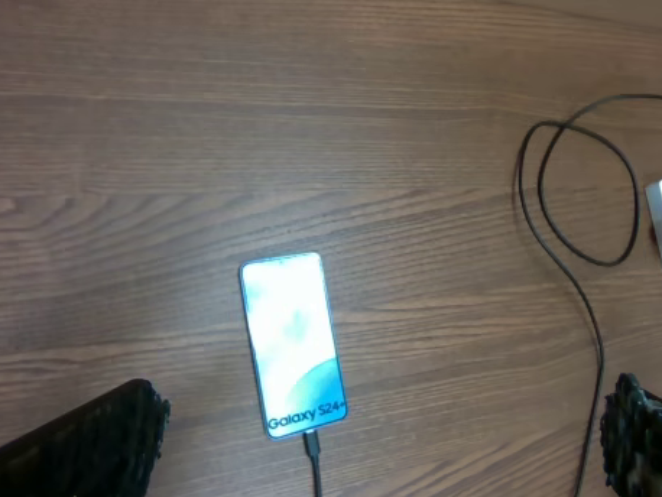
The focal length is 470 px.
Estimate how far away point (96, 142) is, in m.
0.402
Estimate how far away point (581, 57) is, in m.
0.660
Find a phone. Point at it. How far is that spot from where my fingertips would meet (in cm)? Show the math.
Where the fingertips would meet: pixel (385, 406), depth ≈ 9.5 cm
Phone: pixel (288, 311), depth ≈ 43.1 cm
Forward = object depth − fingertip depth = 43.1 − 9.5 = 33.6 cm
Right of the fingertips ≈ -9.2 cm
Down from the fingertips ≈ 3.1 cm
Straight-line distance = √(forward² + right² + down²) = √(33.6² + (-9.2)² + 3.1²) = 35.0 cm
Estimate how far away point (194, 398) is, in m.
0.396
